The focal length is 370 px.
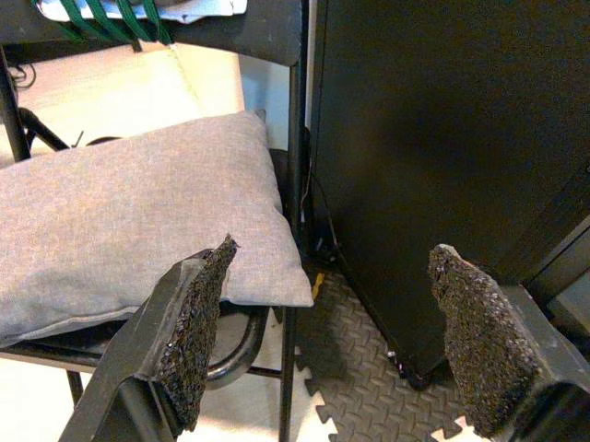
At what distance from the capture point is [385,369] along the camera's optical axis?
0.775 meters

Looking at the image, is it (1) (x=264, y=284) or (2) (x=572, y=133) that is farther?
(1) (x=264, y=284)

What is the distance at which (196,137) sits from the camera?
0.463 meters

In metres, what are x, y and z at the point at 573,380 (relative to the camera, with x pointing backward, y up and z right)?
(-0.064, -0.028, 0.047)

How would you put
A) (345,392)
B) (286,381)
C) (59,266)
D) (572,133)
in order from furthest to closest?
(345,392) → (286,381) → (59,266) → (572,133)

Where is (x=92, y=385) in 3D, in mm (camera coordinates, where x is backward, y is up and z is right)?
(-66, -30, -36)

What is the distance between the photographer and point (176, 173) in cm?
41.4

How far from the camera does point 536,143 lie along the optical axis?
0.313 meters

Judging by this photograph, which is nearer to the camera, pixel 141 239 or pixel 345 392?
pixel 141 239

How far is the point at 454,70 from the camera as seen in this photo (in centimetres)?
36.9

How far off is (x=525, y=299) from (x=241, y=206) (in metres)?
0.344

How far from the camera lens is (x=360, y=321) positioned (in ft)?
2.755

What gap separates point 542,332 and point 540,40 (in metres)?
0.296

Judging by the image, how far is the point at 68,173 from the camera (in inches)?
16.35

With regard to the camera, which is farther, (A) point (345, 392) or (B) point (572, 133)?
(A) point (345, 392)

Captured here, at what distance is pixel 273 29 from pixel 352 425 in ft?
2.258

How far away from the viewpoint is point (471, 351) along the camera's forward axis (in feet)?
0.286

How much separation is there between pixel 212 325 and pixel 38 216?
368 millimetres

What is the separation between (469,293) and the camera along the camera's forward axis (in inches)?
3.50

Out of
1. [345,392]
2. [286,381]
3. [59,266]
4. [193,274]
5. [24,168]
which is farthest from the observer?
[345,392]

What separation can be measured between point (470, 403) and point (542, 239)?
12.26 inches

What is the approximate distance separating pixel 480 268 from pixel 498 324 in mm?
18

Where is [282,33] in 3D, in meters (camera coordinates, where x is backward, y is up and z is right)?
(-0.428, 0.210, -0.015)
